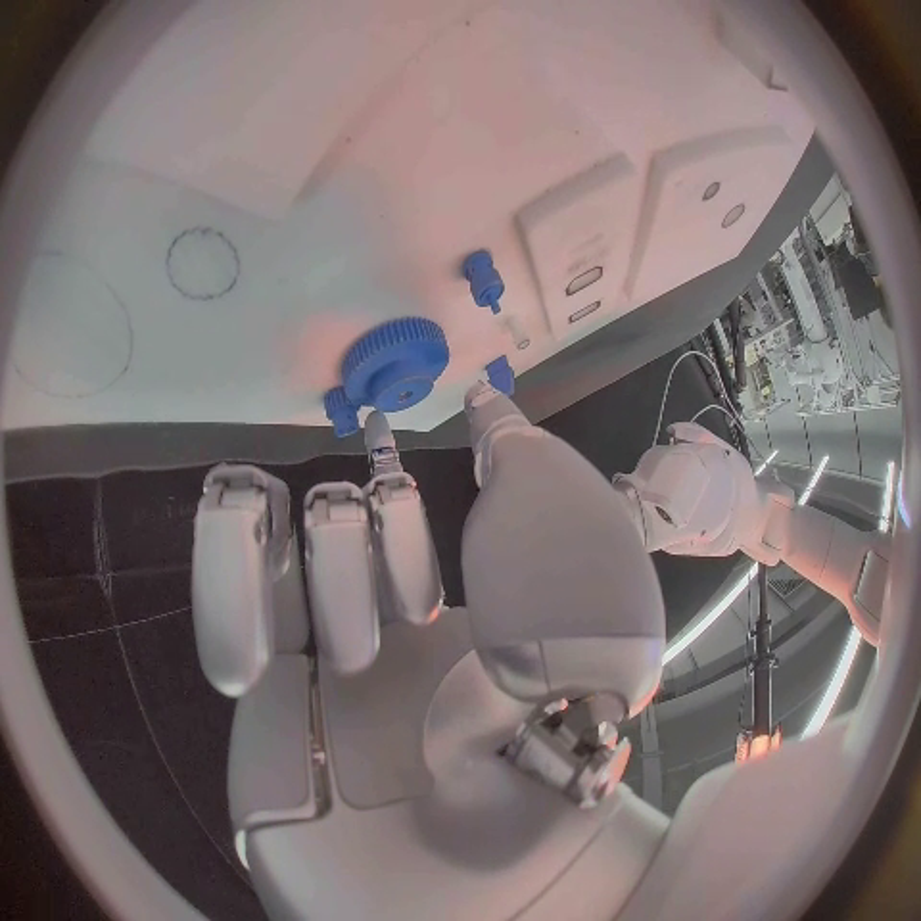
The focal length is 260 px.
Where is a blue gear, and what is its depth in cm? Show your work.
Position in the image: (394, 365)
Edges: (395, 321), (395, 409)
Apparent size = 409 - 321 = 88 px
True size ≈ 4.3 cm
Depth = focal length × true size / apparent size = 260 × 4.3 / 88 = 12.7 cm
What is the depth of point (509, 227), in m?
0.09
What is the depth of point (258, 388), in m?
0.11
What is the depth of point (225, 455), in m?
0.15
